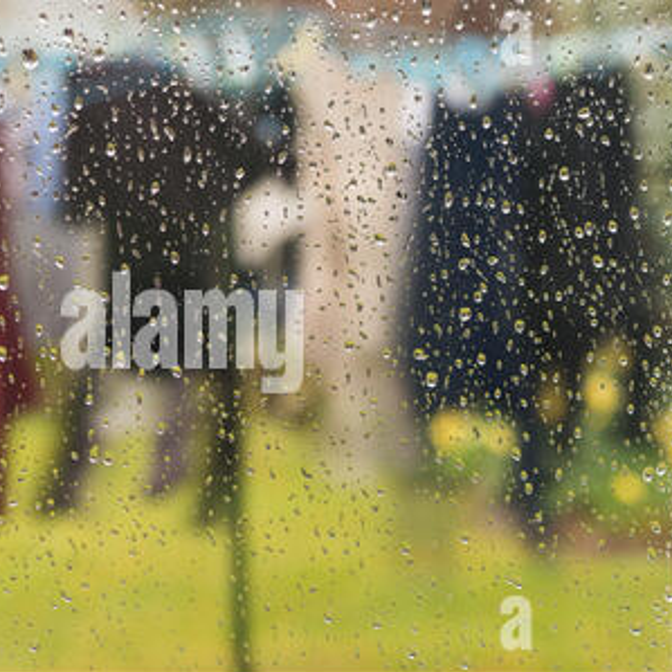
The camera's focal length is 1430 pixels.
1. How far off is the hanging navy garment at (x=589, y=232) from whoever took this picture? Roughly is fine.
3.1 metres
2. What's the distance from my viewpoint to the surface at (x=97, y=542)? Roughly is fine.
3.1 metres
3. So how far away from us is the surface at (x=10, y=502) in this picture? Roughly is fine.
3.1 metres
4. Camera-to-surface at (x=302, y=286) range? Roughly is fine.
3.0 metres
